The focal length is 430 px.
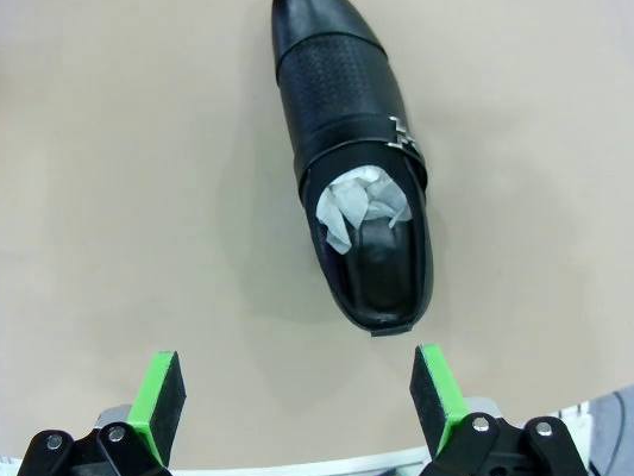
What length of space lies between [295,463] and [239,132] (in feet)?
1.029

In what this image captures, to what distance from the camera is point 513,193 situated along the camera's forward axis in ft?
1.073

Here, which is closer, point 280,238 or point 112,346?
point 280,238

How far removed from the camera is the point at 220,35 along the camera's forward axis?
334 mm

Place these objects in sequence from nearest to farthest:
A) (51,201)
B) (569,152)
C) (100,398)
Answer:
(569,152), (51,201), (100,398)

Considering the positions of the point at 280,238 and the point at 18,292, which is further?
the point at 18,292

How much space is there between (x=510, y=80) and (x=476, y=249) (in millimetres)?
142

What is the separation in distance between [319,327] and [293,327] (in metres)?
0.022

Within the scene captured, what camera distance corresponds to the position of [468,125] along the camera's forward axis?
1.062 feet

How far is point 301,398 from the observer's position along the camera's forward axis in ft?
1.228

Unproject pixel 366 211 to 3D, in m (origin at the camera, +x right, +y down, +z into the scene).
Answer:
(0.029, -0.016, 0.251)

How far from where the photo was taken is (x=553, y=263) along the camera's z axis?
33.1cm

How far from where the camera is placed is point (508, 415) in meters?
0.355

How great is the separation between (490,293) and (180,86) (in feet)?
1.037

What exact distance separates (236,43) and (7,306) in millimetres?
383

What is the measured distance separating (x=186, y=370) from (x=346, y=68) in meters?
0.299

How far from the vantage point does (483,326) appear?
1.134ft

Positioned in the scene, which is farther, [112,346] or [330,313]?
[112,346]

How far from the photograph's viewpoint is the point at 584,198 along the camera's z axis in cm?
31.9

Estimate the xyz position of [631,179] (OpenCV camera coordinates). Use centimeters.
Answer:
(28.0, -5.1, 31.1)

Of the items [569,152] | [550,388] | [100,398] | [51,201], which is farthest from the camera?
[100,398]

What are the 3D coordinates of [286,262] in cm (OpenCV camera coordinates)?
(-2.5, 2.0, 35.7)

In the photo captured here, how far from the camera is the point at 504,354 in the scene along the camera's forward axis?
34.7 cm
